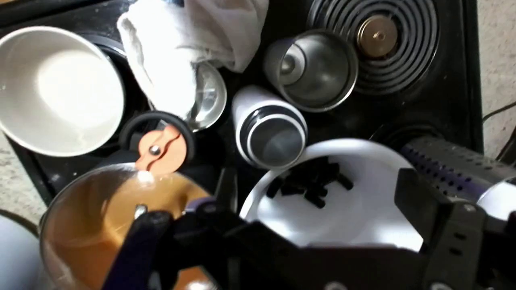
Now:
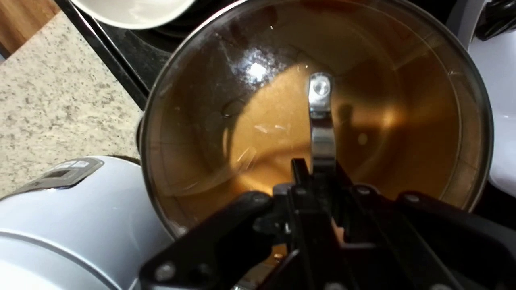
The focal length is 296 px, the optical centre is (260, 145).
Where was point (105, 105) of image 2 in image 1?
out of view
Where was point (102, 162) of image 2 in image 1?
out of view
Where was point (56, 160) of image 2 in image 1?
out of view
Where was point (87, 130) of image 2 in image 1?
out of view
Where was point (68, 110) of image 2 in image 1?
out of view
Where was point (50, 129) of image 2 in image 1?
out of view
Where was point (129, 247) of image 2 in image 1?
out of view
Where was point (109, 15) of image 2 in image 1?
[25, 138]
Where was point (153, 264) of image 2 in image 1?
on the gripper
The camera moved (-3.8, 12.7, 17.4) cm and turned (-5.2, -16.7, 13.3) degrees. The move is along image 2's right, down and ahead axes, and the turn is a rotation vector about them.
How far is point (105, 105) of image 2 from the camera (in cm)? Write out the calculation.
Same point in image 1: out of view, so can't triangulate
Depth by eye ≈ 43.1 cm
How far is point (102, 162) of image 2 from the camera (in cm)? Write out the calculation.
Same point in image 1: out of view, so can't triangulate
Depth by eye ≈ 40.4 cm
